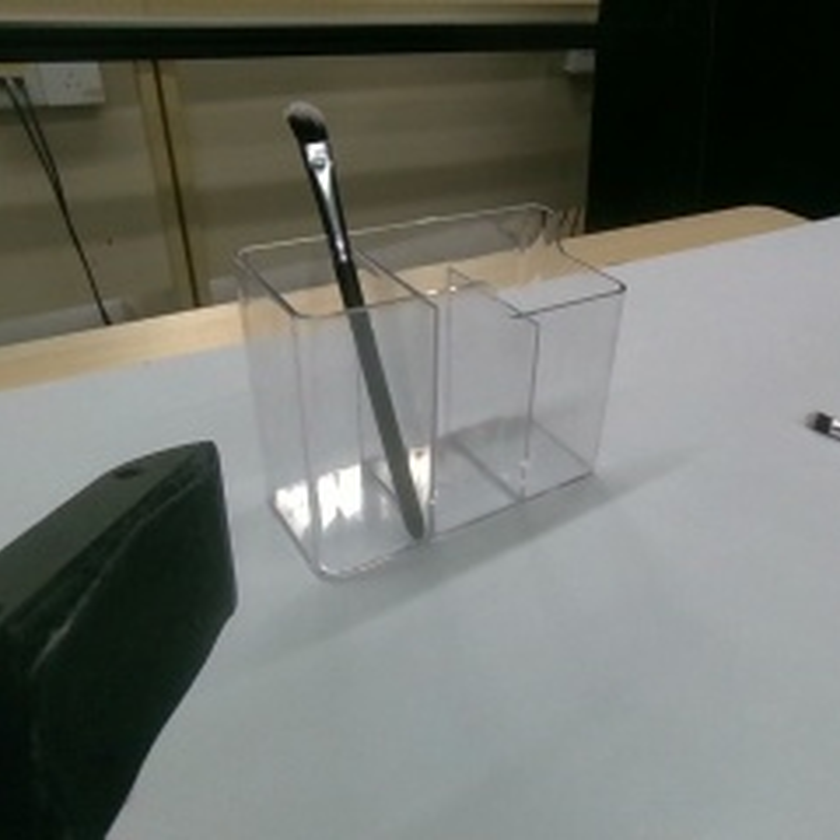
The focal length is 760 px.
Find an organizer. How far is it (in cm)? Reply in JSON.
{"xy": [488, 316], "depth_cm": 24.4}
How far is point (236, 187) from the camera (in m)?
1.440
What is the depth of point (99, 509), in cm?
7.0
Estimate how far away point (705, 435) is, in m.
0.359
